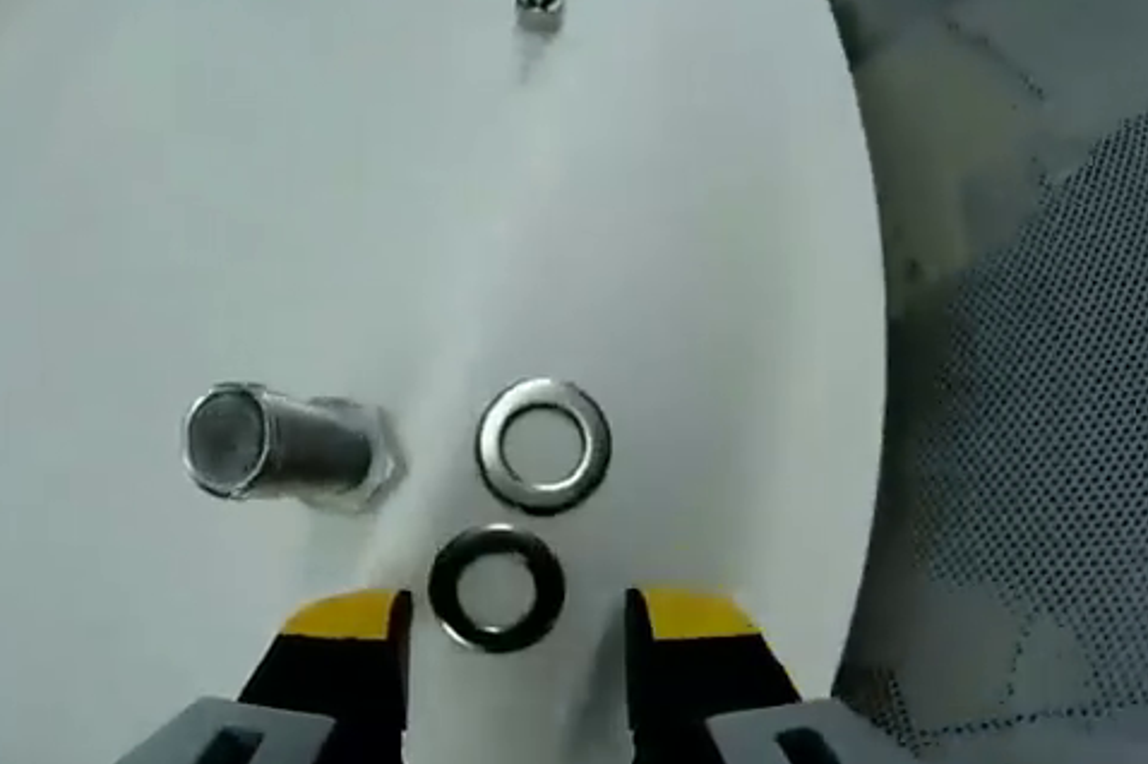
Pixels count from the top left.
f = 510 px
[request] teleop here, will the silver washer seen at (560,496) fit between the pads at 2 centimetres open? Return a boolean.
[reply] false
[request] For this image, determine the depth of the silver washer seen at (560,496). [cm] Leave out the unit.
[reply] 13.6
